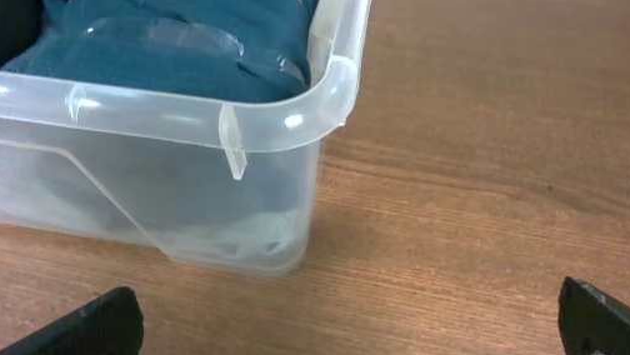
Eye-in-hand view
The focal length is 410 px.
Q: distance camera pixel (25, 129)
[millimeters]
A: I'd estimate 149 millimeters.
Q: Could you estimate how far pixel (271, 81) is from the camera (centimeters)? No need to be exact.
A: I'd estimate 18 centimeters.
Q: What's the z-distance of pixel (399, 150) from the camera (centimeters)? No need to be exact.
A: Its depth is about 28 centimeters.
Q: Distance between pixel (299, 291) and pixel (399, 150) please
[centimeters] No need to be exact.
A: Just about 12 centimeters.
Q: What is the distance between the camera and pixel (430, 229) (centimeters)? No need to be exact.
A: That's 24 centimeters.
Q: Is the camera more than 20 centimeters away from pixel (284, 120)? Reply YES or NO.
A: NO
